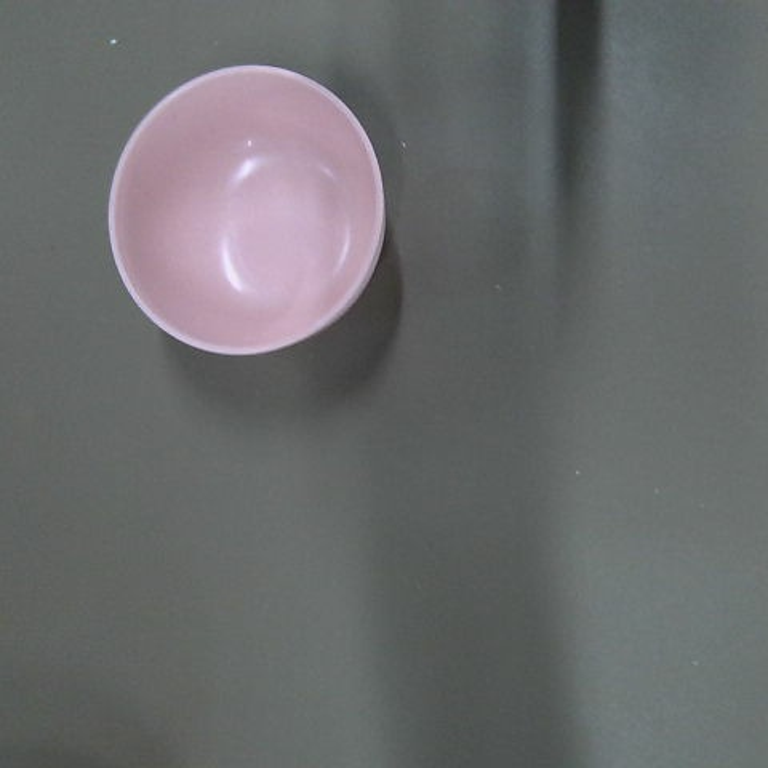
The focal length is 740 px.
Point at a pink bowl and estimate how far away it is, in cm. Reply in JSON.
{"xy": [247, 208], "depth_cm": 39.7}
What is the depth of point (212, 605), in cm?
39.5
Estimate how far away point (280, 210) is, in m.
0.397
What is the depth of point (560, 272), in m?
0.378
